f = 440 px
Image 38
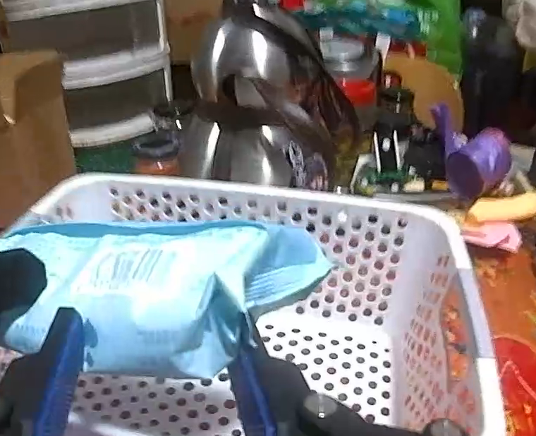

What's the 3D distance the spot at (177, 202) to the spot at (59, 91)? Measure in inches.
It comes to 10.0 inches.
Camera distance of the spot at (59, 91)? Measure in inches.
Approximately 18.1 inches.
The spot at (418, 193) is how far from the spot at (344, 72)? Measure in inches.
I'd say 6.6 inches.
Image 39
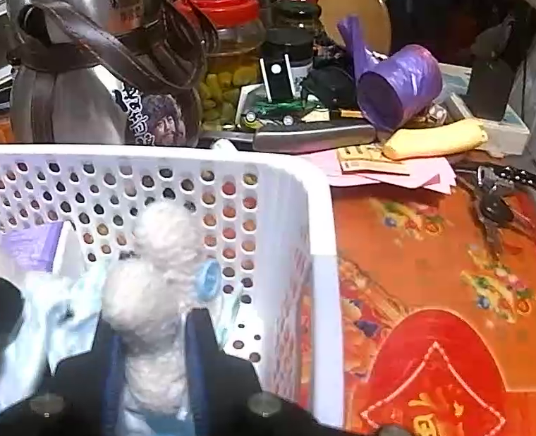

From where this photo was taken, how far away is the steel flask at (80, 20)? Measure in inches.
Approximately 9.0 inches.
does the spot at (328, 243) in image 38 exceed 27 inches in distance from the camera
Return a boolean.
False
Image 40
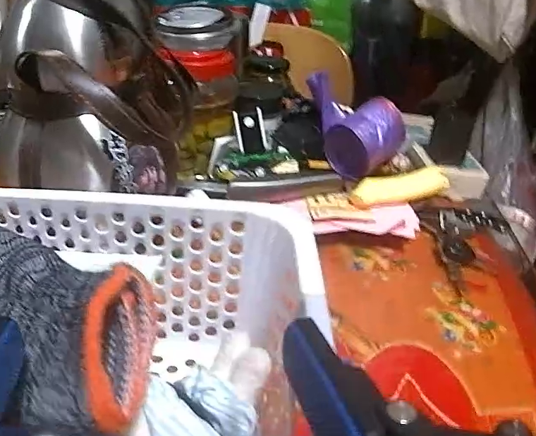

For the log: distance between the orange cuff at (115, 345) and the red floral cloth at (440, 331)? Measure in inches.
I get 11.8 inches.
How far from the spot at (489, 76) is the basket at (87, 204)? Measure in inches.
roughly 27.3 inches
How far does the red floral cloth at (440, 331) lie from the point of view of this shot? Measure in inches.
Estimated at 13.4 inches.
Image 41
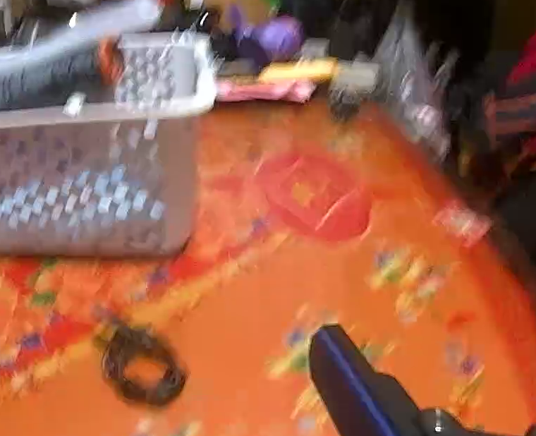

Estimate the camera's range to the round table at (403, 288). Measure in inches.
12.5 inches from the camera.
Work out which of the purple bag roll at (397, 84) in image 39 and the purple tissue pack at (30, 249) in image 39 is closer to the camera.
The purple tissue pack is closest.
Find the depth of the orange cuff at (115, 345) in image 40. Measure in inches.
About 4.8 inches from the camera.
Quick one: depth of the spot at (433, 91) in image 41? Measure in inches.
That's 32.6 inches.
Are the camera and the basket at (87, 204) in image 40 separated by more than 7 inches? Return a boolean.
True
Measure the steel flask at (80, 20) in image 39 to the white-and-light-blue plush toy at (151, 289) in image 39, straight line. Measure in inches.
About 8.1 inches, straight-line.
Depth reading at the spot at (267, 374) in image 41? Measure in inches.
The spot at (267, 374) in image 41 sits about 9.6 inches away.
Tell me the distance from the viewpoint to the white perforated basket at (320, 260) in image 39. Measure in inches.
Somewhere near 6.7 inches.
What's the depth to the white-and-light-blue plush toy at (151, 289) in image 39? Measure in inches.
I'd say 4.1 inches.
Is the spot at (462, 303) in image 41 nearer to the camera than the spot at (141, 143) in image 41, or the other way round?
The spot at (141, 143) in image 41 sits closer.
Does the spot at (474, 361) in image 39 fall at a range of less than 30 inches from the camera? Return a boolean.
True
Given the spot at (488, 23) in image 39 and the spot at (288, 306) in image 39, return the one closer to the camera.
The spot at (288, 306) in image 39, by the look of it.
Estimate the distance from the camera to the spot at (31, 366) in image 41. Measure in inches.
Maybe 8.7 inches.
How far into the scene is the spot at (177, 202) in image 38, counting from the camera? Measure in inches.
Roughly 13.3 inches.
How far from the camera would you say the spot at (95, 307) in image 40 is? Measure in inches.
Roughly 4.7 inches.
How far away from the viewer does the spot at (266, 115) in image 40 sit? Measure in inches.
I'd estimate 18.9 inches.
